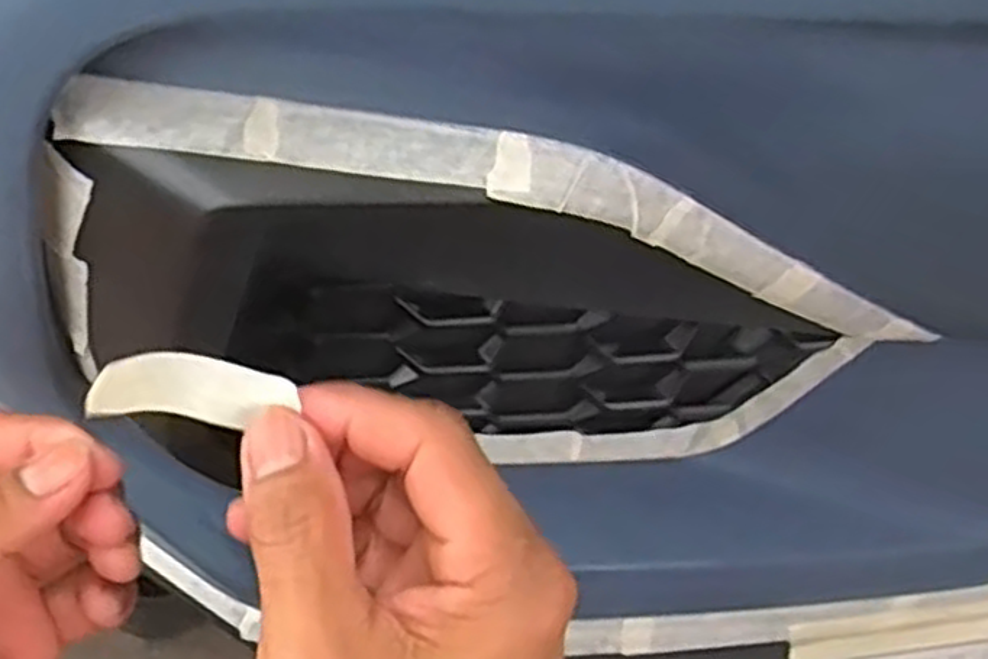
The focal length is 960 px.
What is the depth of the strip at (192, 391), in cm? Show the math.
Edge pixels: (92, 382), (300, 401)
Actual span ≈ 5.2 cm
Span in the image = √((300 - 92)² + (401 - 382)²) = 209 px
Distance = focal length × actual span / span in the image = 960 × 5.2 / 209 = 23.9 cm
